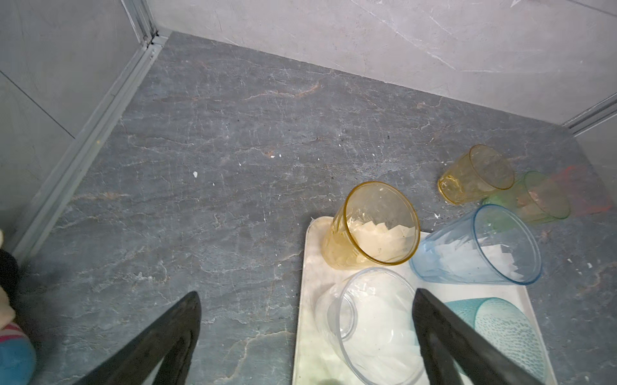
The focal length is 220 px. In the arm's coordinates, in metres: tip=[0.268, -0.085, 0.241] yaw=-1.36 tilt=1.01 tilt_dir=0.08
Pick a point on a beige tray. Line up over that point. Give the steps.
Beige tray: at (320, 368)
Where the gripper would land: (274, 314)
Offset right in the picture ≈ 0.062 m
Offset up in the picture ≈ -0.056 m
Picture right, in the arm's axes = (cos(yaw), sin(yaw)) = (cos(-1.36), sin(-1.36)) = (0.209, -0.978)
Picture up, in the arm's axes = (-sin(yaw), cos(yaw)) = (0.978, 0.209)
Move = offset right · picture right + offset up · picture up = 0.062 · (0.209, -0.978) + (-0.056) · (0.978, 0.209) = (-0.042, -0.072) m
Target = tip + move = (0.268, -0.085) + (-0.042, -0.072) = (0.226, -0.157) m
Distance to move = √((-0.042)² + (-0.072)²) = 0.083 m
Already lined up (within 0.02 m)? 0.083 ≥ 0.02, so no
